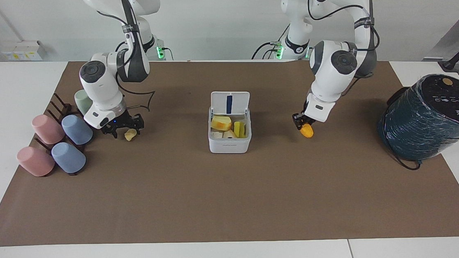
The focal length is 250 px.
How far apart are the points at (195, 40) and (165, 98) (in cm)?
95.9
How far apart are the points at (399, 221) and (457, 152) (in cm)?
42.6
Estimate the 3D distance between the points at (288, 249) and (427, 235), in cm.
45.8
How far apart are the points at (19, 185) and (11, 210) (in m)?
0.084
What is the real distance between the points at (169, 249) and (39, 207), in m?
0.456
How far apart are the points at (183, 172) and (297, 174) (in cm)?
41.3
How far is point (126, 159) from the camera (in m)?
0.931
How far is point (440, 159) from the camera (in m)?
0.961
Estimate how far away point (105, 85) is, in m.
0.704
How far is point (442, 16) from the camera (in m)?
1.838
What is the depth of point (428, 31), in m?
1.936
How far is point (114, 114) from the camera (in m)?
0.790
